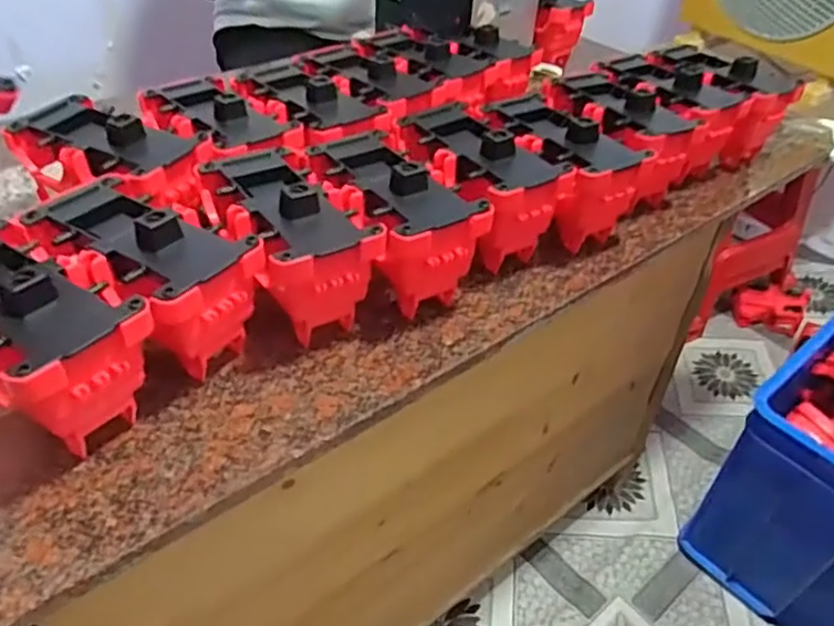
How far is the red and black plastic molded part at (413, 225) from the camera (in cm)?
52.0
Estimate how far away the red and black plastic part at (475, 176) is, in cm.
56.6
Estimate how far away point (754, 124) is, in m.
0.695
